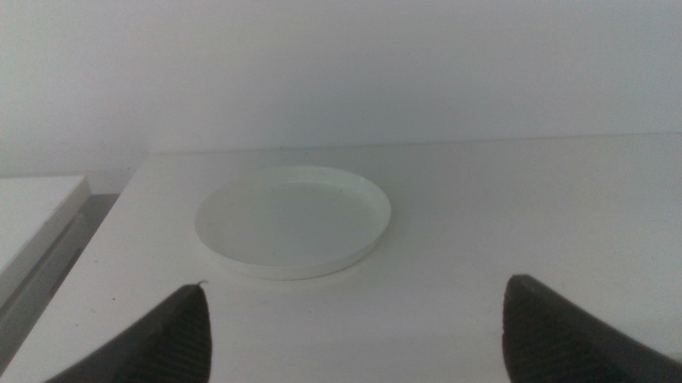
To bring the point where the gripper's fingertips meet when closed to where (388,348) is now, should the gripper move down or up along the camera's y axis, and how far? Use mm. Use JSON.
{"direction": "down", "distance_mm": 78}

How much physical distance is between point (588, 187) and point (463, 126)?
0.184 meters

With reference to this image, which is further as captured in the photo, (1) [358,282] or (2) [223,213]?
(2) [223,213]

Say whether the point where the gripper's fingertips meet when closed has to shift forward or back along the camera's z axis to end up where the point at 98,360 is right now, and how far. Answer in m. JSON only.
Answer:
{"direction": "back", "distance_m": 0.036}

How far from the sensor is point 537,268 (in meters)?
0.403

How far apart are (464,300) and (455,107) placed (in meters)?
0.332

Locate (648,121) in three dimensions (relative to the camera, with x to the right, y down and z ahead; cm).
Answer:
(41.3, -9.9, 66.3)

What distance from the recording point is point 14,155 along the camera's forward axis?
625mm

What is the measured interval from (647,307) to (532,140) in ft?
1.039

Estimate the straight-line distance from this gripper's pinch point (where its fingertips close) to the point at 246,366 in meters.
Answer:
0.229

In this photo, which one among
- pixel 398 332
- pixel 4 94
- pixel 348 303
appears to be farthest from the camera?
pixel 4 94

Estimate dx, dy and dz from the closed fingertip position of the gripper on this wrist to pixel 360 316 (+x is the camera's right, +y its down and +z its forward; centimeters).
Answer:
(0.7, 6.3, 24.0)

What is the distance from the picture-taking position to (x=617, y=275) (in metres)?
0.387

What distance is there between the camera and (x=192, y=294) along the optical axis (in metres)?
0.108

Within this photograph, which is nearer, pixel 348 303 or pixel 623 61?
pixel 348 303

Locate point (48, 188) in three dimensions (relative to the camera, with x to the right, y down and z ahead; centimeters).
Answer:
(-33.3, -0.6, 54.2)

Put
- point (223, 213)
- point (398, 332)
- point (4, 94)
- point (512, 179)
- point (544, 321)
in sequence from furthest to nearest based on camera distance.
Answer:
1. point (4, 94)
2. point (512, 179)
3. point (223, 213)
4. point (398, 332)
5. point (544, 321)

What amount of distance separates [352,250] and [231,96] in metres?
0.287

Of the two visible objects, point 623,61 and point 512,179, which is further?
point 623,61

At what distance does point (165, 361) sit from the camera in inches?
3.65

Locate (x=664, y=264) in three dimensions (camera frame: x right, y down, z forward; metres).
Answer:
(0.262, 0.058, 0.398)

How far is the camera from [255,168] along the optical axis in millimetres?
586

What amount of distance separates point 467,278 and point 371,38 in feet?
1.069

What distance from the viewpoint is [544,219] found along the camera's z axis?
18.46 inches

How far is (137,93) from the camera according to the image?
0.594 metres

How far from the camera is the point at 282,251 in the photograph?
0.432 metres

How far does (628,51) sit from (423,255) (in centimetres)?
41.7
